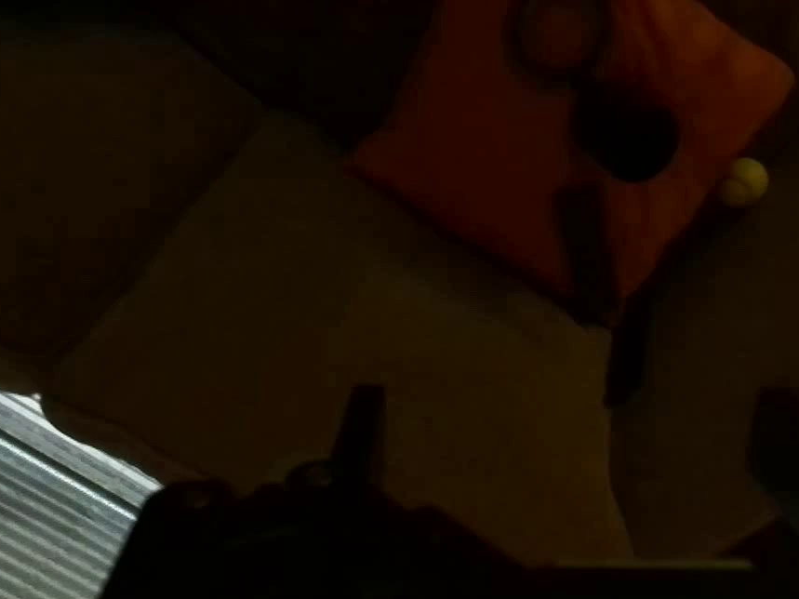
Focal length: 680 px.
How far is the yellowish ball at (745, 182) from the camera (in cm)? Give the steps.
Physical span ≈ 5.9 cm
Edges: (732, 206), (757, 162)
Apparent span = sqrt((757 - 732)^2 + (206 - 162)^2) = 51 px
Distance = focal length * physical span / apparent span = 680 * 5.9 / 51 = 78.7 cm
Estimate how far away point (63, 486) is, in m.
1.03
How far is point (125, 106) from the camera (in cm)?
81.7
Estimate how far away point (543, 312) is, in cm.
92.2
